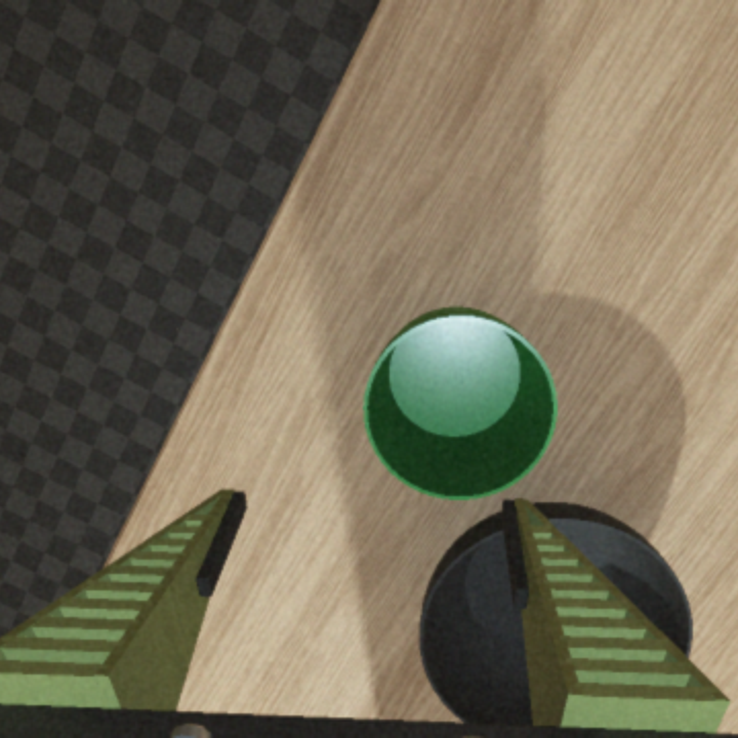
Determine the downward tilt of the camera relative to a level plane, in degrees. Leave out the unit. 74
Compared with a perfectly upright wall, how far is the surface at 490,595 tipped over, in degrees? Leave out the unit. 90
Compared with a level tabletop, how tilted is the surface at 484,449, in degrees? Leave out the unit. 83
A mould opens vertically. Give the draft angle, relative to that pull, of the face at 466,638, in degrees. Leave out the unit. 48
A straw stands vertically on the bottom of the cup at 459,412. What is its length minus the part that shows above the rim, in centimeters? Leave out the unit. 5.0
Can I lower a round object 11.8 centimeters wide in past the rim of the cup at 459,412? no
